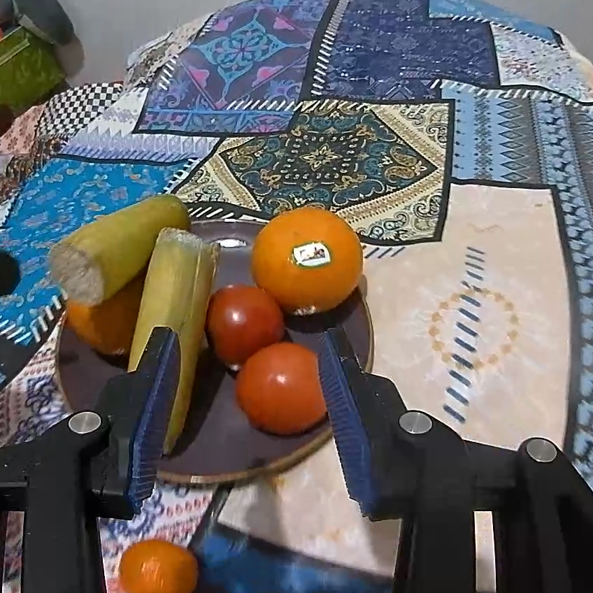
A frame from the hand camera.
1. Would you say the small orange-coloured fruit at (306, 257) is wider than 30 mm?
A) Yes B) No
A) Yes
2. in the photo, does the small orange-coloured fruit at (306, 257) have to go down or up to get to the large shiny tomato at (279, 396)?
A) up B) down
B) down
